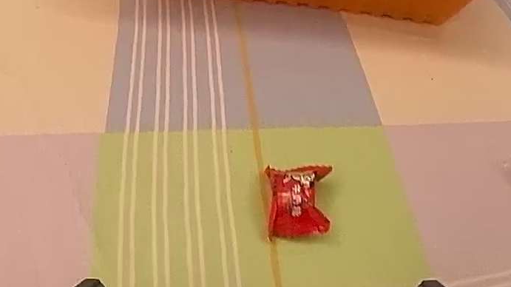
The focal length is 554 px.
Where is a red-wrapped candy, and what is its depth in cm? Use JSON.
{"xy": [297, 201], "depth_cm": 23.6}
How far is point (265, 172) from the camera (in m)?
0.261
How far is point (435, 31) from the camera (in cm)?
36.7
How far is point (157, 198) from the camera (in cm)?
24.7
